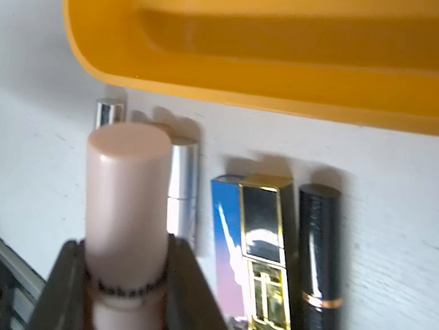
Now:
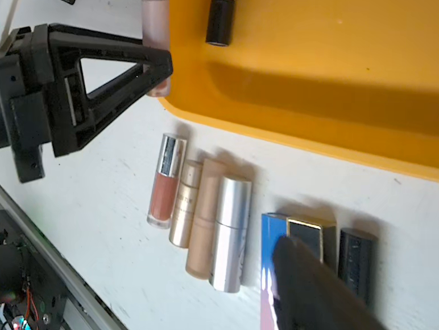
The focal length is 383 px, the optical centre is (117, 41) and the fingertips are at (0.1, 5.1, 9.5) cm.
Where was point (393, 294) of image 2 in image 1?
[359, 251]
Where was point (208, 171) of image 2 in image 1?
[148, 139]
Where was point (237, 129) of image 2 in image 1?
[173, 90]
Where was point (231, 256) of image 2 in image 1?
[182, 229]
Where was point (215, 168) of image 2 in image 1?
[156, 133]
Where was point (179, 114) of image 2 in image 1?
[109, 79]
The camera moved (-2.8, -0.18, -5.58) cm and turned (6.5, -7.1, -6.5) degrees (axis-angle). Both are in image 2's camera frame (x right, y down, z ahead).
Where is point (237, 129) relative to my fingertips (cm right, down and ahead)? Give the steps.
Same point in image 1: (173, 90)
Lens distortion: small
Corrected for the turn = (173, 90) rotated by (-6.5, 7.1, 6.5) degrees = (216, 146)
Disparity in x = 216 - 237 = -21 px
Pixels from centre = 216 - 117 = 99 px
Depth = (focal length * move right - pixels from centre * move ahead) / disparity = (383 * (-2.8) - 99 * (-5.58)) / (-21) = (-1072.4 - (-552.42)) / (-21) = -519.98 / (-21) = 24.8 cm
Right of the camera ~ 7.7 cm
Down from the camera ~ 5.2 cm
Offset = (right, down, depth) - fingertips = (7.7, 5.2, 24.8) - (0.1, 5.1, 9.5) = (7.6, 0.1, 15.3) cm
Between the fingers? no
